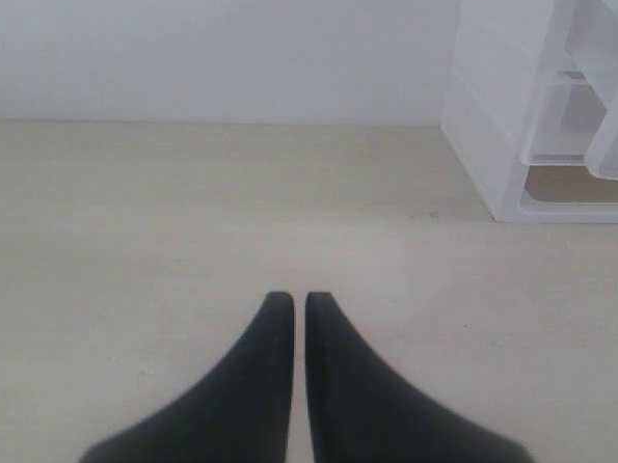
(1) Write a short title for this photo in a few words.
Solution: Bare surface below dark gripper
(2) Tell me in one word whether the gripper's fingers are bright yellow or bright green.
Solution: Neither
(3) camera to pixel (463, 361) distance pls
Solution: 34.5 cm
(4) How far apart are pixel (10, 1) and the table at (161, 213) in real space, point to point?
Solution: 30.6 cm
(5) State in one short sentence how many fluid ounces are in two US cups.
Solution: Two US cups hold 16 US fluid ounces.
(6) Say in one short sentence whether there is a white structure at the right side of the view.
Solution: Yes, a white structure stands at the right side of the view.
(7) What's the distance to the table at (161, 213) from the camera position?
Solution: 48.3 cm
